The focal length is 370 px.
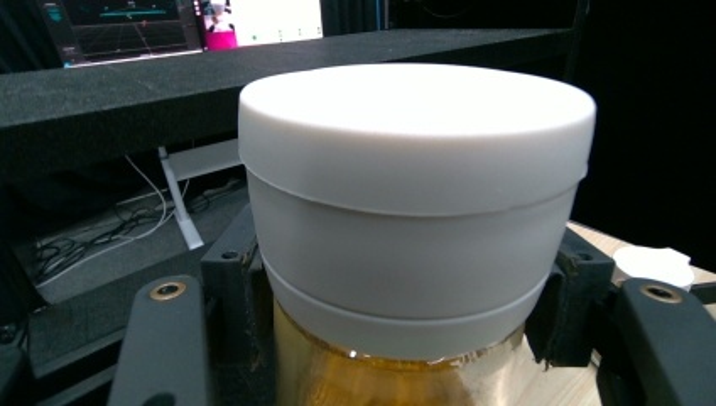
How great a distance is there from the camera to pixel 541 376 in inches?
14.23

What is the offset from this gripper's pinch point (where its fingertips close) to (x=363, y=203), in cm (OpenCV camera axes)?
(-0.9, -0.7, -6.4)

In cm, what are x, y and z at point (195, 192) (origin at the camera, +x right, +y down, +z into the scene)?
(-91.7, -6.5, 205.7)

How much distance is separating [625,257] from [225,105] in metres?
0.37

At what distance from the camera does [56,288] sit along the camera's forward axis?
4.929ft

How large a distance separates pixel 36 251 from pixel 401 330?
7.502ft

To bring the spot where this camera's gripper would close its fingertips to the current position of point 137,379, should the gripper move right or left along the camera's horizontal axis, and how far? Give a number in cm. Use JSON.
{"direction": "left", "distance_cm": 4.1}

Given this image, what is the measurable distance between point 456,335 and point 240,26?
6.189 ft

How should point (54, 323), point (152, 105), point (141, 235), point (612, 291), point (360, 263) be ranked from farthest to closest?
point (141, 235) → point (54, 323) → point (152, 105) → point (612, 291) → point (360, 263)

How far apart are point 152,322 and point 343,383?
0.114ft

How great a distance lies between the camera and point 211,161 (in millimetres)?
1855

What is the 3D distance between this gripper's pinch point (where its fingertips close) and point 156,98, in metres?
0.09

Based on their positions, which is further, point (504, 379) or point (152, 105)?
point (152, 105)

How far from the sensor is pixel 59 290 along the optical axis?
149.5 cm

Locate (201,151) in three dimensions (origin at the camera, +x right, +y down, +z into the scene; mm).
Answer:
(-773, -258, 1809)

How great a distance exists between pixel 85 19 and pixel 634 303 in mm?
1823

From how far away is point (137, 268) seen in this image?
1.60m

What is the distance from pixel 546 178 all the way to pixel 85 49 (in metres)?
1.80

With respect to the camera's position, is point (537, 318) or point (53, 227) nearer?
point (537, 318)

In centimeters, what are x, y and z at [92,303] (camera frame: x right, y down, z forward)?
(-20.8, 7.8, 28.4)

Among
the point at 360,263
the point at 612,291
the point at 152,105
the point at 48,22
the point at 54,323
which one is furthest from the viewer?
the point at 48,22

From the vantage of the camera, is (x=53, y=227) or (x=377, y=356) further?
(x=53, y=227)

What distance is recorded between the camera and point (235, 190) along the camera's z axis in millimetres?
2236

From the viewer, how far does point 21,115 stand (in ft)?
0.36

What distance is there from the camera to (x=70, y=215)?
5.877ft

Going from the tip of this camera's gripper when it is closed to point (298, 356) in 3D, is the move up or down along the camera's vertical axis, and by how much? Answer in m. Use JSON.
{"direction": "down", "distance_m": 0.023}

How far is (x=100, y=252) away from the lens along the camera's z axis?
170.8 centimetres
